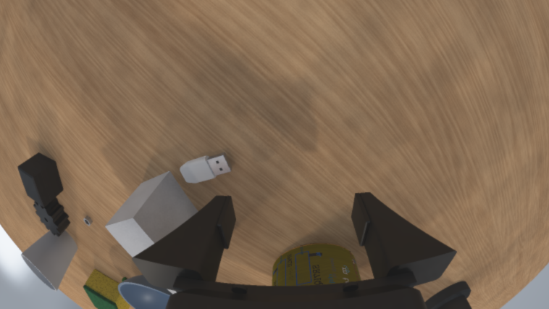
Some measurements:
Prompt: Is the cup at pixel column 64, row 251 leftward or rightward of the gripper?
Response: For the cup at pixel column 64, row 251, it's left.

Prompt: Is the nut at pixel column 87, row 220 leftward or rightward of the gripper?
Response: For the nut at pixel column 87, row 220, it's left.

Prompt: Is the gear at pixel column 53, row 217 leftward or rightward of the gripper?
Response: For the gear at pixel column 53, row 217, it's left.

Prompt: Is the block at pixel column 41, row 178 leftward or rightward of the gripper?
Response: For the block at pixel column 41, row 178, it's left.

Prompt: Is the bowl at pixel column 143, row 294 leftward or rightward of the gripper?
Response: For the bowl at pixel column 143, row 294, it's left.

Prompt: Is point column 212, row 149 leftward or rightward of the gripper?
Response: For point column 212, row 149, it's left.

